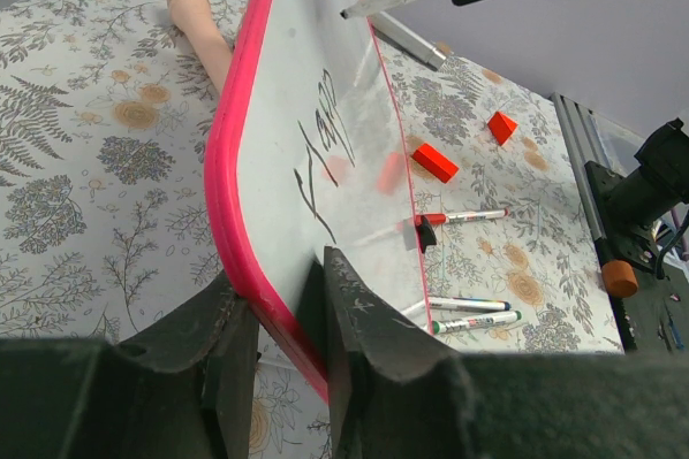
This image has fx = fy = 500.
<question>From the camera, how far is the whiteboard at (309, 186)?
(1) 1182 millimeters (2) 158 millimeters (3) 309 millimeters (4) 604 millimeters</question>
<answer>(2) 158 millimeters</answer>
<question>whats the distance to the marker at (482, 321) from the gripper fingers
(1) 335 millimeters (2) 695 millimeters</question>
<answer>(1) 335 millimeters</answer>
<question>How far apart sideways are the gripper tips and the whiteboard, and in what direction? A rough figure will do.</question>
<answer>right by 6 millimeters</answer>
